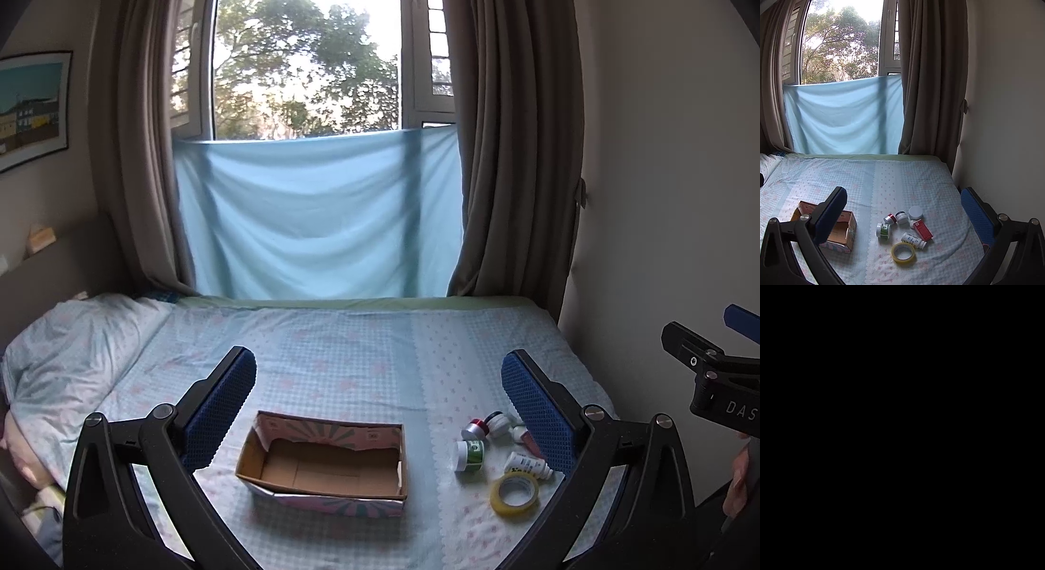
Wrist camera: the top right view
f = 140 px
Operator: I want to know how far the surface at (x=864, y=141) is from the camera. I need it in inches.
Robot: 50.1 inches
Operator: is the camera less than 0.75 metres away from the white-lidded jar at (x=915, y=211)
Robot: yes
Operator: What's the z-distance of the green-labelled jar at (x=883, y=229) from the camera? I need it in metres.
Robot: 0.480 metres
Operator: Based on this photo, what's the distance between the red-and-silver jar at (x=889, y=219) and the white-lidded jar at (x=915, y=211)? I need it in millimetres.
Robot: 131 millimetres
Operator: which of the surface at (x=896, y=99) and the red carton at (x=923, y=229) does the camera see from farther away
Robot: the surface at (x=896, y=99)
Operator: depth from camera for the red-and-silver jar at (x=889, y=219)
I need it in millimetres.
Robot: 547 millimetres
